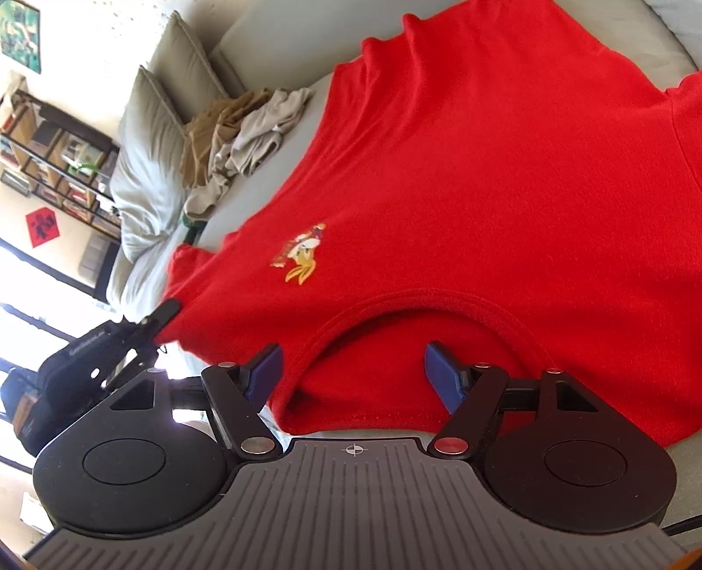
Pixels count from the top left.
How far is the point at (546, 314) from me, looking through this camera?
5.0 in
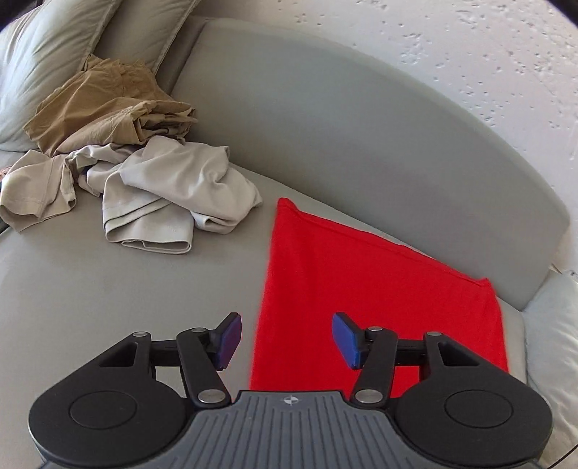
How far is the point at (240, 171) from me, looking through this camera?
16.1 in
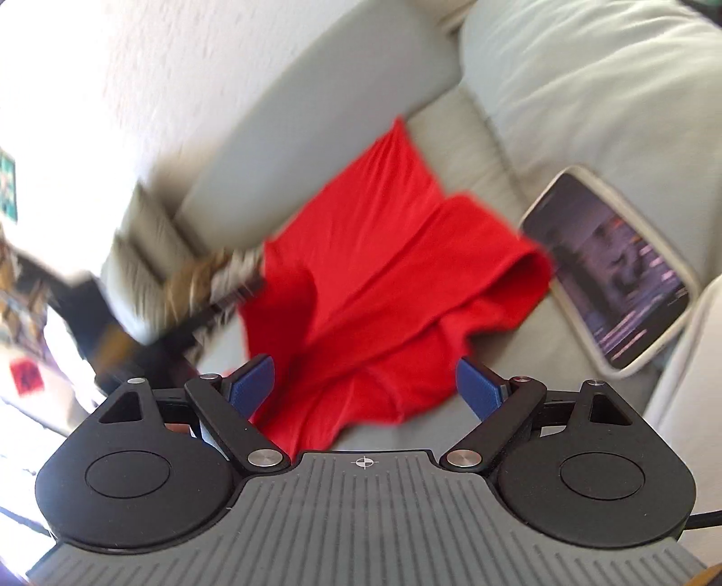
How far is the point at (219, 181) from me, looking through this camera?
31.6 in
